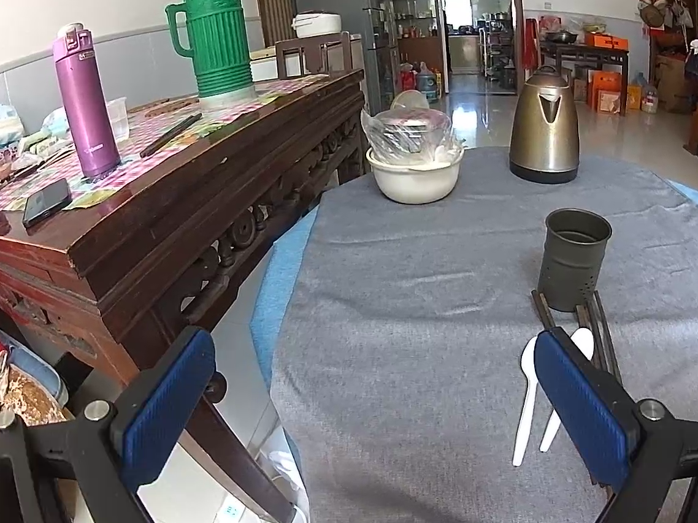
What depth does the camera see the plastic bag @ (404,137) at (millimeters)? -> 624
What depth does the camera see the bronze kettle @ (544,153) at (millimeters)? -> 686
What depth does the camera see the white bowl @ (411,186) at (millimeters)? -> 656
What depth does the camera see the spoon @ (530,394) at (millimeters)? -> 313
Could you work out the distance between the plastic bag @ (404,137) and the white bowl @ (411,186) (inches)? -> 3.5
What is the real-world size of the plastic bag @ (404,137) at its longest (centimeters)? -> 15.8
